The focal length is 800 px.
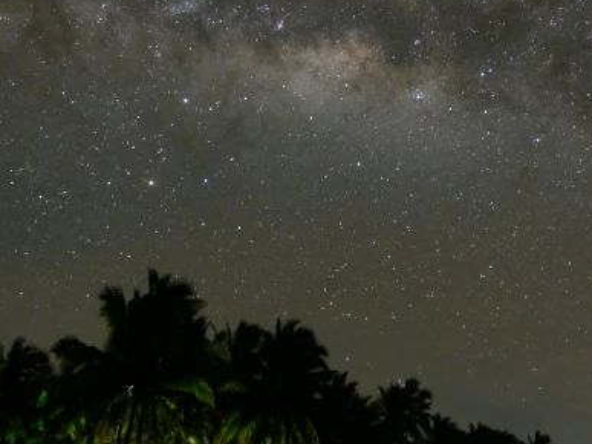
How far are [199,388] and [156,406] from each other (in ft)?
5.97

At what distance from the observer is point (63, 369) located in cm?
3418

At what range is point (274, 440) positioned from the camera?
1396 inches

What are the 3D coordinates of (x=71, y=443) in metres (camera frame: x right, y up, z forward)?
(-9.20, -9.12, 35.64)

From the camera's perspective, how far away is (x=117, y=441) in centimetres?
3189

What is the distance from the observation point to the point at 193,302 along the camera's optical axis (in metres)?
33.0

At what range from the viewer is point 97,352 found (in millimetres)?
32206

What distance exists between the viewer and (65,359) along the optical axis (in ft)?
108

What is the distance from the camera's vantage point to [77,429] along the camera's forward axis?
34361 mm

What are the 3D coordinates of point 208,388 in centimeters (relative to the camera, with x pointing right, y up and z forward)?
(-323, -631, 3192)

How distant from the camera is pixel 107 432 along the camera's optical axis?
106 ft

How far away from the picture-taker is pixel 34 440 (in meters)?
33.6

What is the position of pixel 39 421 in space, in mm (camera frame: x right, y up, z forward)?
(-10970, -8560, 37232)
